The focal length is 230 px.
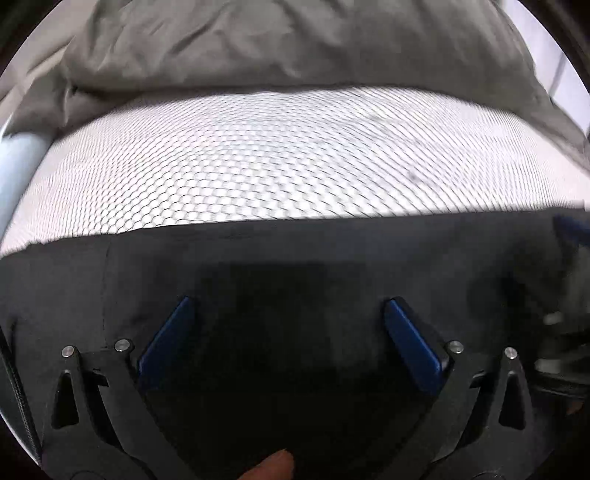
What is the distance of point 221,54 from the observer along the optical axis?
23.1 cm

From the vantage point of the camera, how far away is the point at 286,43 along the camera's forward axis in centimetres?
21.6

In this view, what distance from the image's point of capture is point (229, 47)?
224mm
